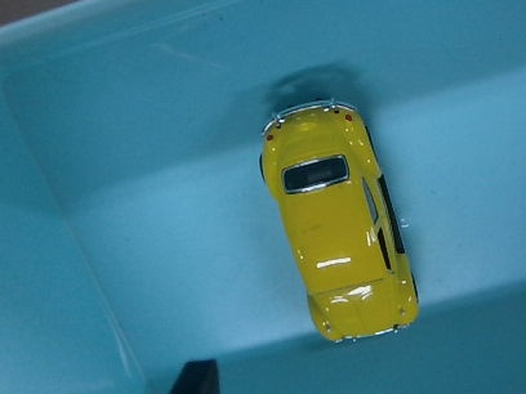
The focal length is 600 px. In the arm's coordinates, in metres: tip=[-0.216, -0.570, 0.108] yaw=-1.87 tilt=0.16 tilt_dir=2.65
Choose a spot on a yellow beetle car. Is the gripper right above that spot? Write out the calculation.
Yellow beetle car: pixel (317, 161)
Spot straight below the gripper: (389, 241)
Gap right in the image ≈ -0.027 m
Gap up in the image ≈ 0.036 m
Image right, in the arm's axes = (cos(yaw), sin(yaw)) = (cos(-1.87), sin(-1.87)) = (-0.295, -0.956)
Image up, in the arm's axes = (-sin(yaw), cos(yaw)) = (0.956, -0.295)
Move = gap right × image right + gap up × image up = -0.027 × (-0.295, -0.956) + 0.036 × (0.956, -0.295) = (0.042, 0.015) m
Goal = tip + move = (-0.216, -0.570) + (0.042, 0.015) = (-0.174, -0.555) m
Length of the move = √(0.042² + 0.015²) = 0.045 m
Lined up (within 0.02 m)? 0.045 ≥ 0.02, so no
